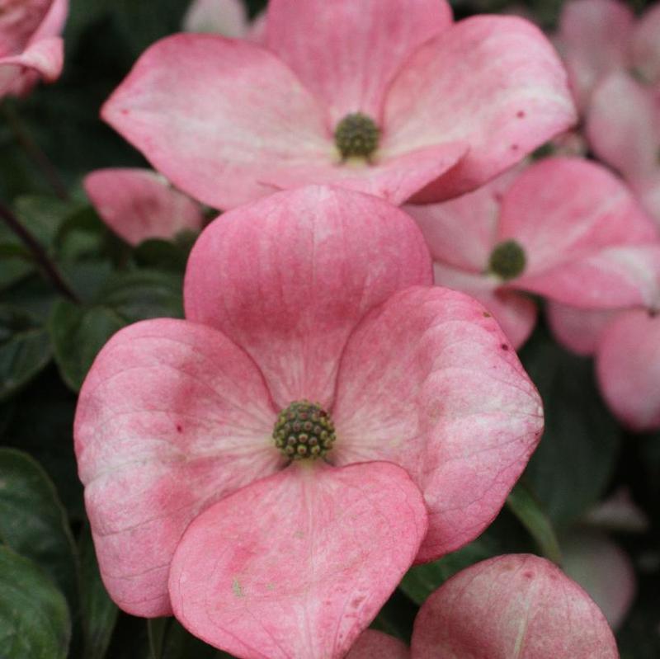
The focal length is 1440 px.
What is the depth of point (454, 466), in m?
0.211
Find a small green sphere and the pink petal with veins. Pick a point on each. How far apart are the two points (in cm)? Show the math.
Small green sphere: pixel (304, 430), depth ≈ 23.0 cm
Pink petal with veins: pixel (166, 447), depth ≈ 22.2 cm
Difference in the image plane ≈ 2.1 cm
Depth difference = 23.0 - 22.2 = 0.8 cm
Straight-line distance = sqrt(difference in the image plane^2 + depth difference^2) = sqrt(2.1^2 + 0.8^2) = 2.2 cm
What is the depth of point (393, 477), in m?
0.217
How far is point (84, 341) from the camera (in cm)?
27.5
